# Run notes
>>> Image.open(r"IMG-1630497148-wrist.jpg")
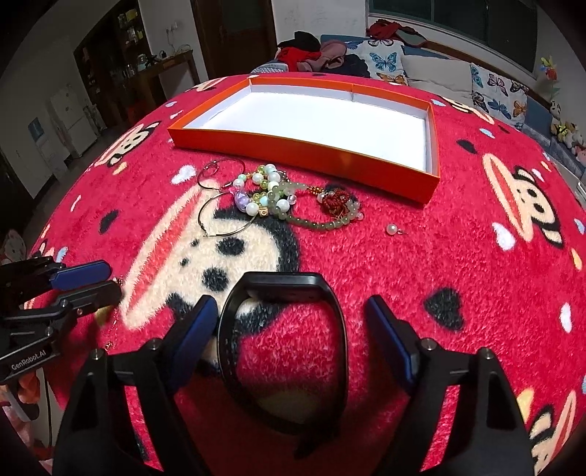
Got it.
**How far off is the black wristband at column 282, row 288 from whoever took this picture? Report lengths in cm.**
around 10.8 centimeters

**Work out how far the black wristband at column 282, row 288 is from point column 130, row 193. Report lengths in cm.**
around 22.4 centimeters

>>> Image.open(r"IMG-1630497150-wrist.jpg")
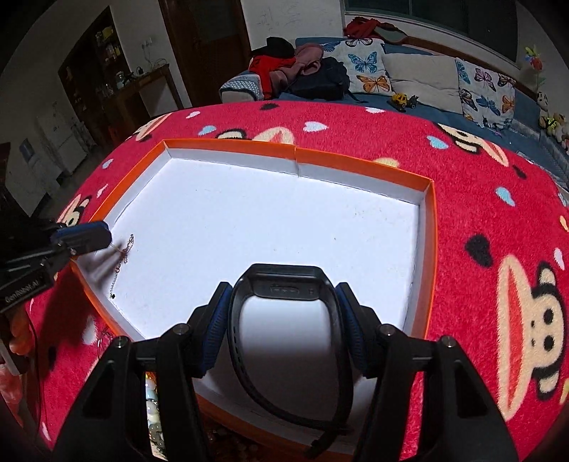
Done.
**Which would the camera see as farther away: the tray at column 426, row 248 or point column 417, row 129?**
point column 417, row 129

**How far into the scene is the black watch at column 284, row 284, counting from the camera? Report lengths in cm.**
around 11.5 centimeters

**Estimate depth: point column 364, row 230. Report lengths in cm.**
around 15.2 centimeters

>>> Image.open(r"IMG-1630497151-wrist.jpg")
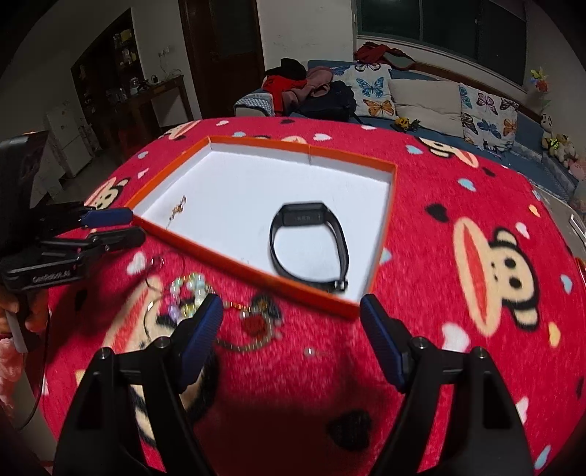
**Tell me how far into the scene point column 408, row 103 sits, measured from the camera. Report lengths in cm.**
around 124.6 centimeters

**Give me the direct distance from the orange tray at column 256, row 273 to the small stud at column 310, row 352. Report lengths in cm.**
around 7.0 centimeters

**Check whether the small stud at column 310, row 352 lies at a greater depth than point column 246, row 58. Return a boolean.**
false

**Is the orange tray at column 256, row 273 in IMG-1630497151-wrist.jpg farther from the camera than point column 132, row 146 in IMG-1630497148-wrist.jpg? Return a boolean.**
false

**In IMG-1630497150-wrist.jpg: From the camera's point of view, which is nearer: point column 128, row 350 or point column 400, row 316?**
point column 128, row 350

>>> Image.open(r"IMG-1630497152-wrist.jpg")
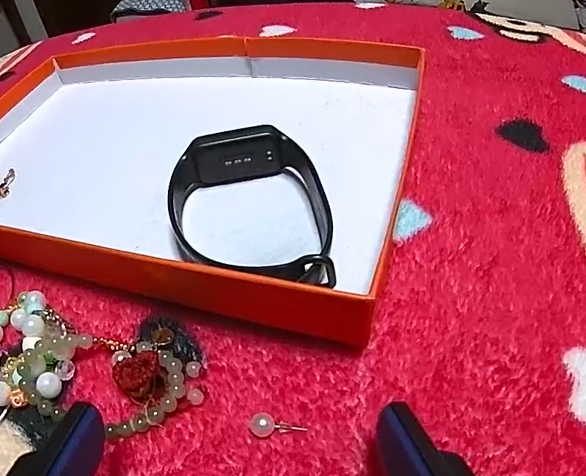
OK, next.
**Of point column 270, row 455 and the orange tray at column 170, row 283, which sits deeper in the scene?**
the orange tray at column 170, row 283

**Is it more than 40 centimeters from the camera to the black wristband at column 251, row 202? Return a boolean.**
false

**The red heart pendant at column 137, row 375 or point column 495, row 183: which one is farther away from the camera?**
point column 495, row 183

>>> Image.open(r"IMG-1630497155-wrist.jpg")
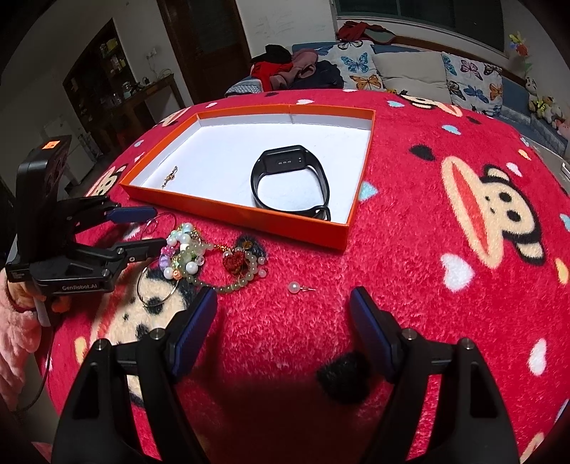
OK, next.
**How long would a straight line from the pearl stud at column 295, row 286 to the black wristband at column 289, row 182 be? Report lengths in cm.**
around 10.3 centimeters

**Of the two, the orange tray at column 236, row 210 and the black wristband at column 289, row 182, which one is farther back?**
the black wristband

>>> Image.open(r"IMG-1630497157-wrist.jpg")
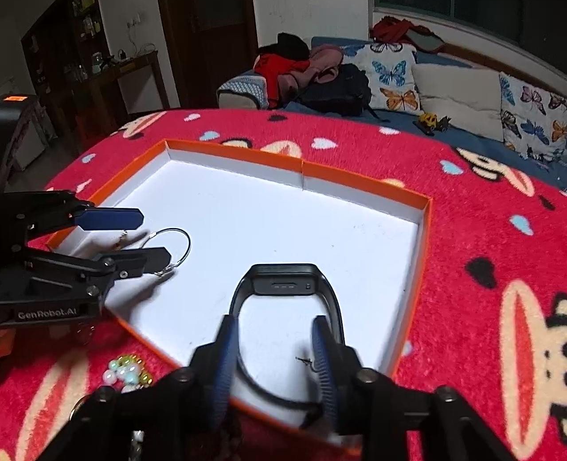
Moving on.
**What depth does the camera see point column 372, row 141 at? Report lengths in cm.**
around 32.7 centimeters

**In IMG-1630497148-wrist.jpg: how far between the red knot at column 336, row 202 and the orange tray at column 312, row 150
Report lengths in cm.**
around 4.7 centimeters

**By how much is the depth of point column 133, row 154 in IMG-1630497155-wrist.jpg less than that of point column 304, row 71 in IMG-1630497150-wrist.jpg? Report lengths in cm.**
68.1 centimeters

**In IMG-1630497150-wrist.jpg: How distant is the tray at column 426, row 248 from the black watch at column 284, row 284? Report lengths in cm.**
around 9.3 centimeters

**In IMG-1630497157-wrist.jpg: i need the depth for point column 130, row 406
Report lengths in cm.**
around 5.9 centimeters

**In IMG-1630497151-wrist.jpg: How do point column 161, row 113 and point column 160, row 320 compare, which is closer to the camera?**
point column 160, row 320

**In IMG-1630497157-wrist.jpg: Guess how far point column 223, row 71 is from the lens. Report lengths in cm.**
around 201.3 centimeters

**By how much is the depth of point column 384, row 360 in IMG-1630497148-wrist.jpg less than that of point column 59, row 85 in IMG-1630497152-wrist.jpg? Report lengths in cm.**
24.0 centimeters

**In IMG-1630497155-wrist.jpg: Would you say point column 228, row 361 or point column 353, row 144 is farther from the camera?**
point column 353, row 144

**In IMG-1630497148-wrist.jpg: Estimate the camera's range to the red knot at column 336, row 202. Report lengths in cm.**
around 16.3 centimeters

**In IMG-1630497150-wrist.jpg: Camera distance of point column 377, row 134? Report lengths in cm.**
around 22.9 centimeters

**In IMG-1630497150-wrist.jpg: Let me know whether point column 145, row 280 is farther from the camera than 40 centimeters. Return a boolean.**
false

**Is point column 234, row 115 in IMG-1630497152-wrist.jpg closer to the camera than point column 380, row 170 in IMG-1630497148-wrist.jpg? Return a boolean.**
false

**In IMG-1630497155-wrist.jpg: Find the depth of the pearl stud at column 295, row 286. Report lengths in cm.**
around 14.4 centimeters

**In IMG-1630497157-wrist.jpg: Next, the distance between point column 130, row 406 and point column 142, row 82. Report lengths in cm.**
around 297.3 centimeters

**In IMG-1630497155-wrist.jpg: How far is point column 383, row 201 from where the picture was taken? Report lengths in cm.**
around 17.7 centimeters

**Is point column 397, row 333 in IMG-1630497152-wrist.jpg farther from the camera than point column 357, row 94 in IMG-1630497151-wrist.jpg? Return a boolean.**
false

